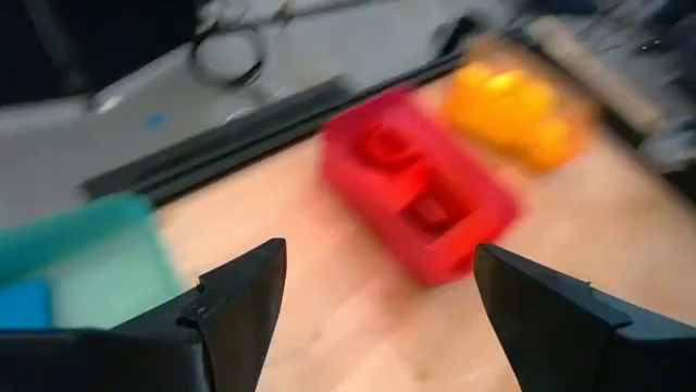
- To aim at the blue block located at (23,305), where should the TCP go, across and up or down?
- Left 23.2 cm, then down 9.3 cm
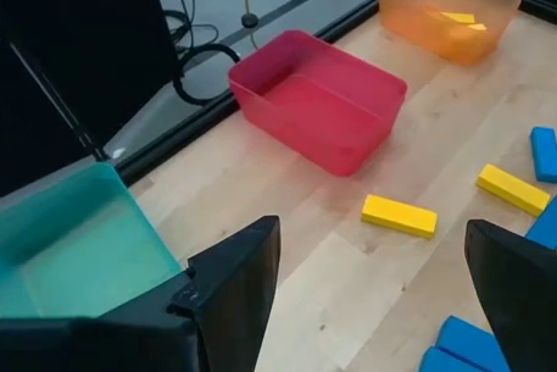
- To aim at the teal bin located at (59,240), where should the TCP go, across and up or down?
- Left 28.7 cm, then down 14.3 cm
